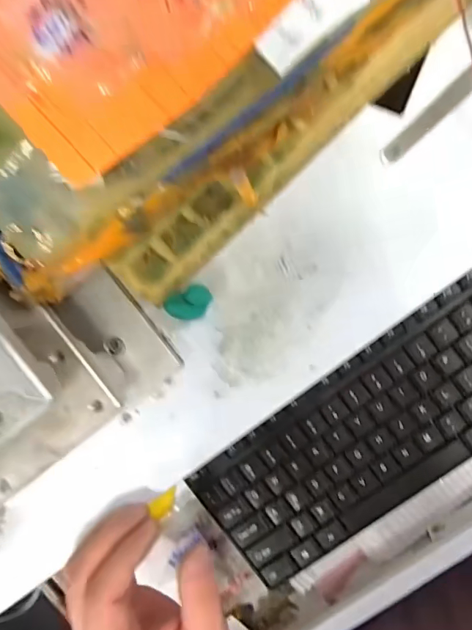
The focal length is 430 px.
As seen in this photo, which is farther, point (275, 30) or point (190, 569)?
point (190, 569)

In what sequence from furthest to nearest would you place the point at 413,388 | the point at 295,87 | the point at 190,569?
1. the point at 413,388
2. the point at 190,569
3. the point at 295,87

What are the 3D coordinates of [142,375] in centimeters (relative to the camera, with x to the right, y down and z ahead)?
(-5.6, 4.0, 27.4)

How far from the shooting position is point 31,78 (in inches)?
8.32

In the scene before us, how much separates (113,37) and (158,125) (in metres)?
0.041

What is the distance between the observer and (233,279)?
26.5 centimetres

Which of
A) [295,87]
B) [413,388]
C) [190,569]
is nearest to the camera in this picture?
[295,87]

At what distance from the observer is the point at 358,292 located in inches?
10.01

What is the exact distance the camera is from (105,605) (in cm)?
23.0

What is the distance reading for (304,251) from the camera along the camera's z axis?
25.9 cm

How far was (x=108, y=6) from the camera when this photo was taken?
0.689 feet

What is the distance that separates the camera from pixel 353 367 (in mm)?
300

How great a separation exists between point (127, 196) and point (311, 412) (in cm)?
19.1

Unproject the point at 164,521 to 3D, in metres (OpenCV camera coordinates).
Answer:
(-0.056, 0.171, 0.349)

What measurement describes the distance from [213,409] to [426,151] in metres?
0.199

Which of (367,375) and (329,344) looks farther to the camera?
(367,375)

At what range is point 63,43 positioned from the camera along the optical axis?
0.211 meters

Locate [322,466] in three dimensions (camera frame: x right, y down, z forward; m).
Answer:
(0.066, 0.114, 0.306)

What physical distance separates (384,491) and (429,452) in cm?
4.4

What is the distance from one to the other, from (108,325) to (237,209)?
0.104 m

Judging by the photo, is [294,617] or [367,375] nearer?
[367,375]

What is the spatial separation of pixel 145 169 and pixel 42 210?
57 mm

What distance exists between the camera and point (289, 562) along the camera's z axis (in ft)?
1.025
